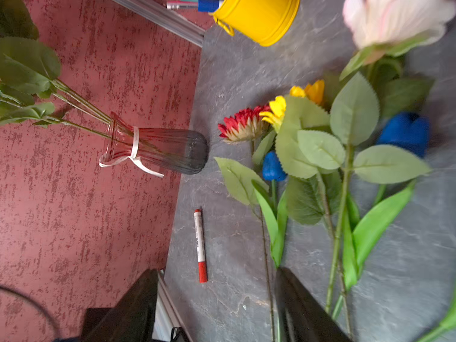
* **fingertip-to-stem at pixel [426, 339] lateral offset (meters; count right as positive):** +0.168
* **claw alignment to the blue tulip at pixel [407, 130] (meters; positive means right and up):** +0.158, +0.038
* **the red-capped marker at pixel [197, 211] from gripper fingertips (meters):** 0.385
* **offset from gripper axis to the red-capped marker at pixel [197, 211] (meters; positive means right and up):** -0.039, -0.214
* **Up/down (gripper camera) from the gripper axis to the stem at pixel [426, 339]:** down
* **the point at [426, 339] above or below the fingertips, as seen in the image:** below
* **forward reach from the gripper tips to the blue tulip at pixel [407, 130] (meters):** 0.100
